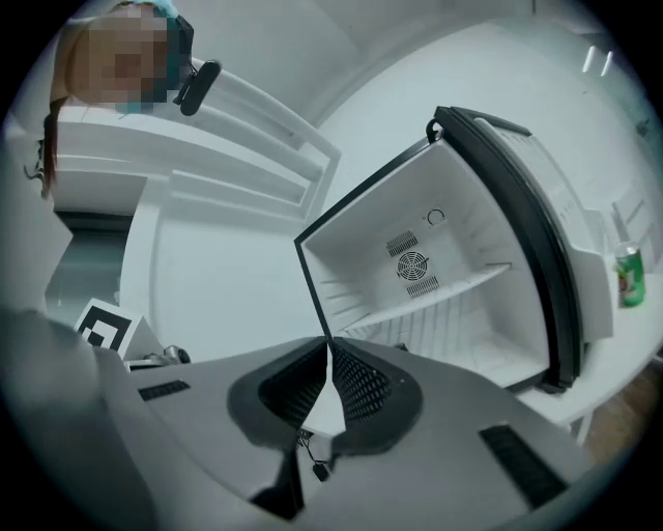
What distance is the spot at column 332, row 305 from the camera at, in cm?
36.6 cm
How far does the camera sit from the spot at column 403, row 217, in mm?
426 mm
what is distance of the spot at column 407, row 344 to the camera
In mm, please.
406 mm
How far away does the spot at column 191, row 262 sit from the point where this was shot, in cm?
53.5 cm
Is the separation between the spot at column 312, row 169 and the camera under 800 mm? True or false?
False
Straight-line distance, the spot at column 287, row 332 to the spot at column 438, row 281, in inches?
27.2 in
